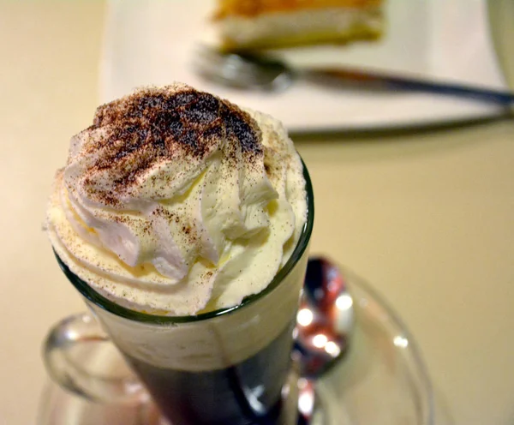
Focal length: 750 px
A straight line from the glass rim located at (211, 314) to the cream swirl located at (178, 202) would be 3.0 cm long.
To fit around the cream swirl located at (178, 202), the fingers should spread 6.8 cm.
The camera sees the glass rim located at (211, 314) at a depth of 19.3 cm.
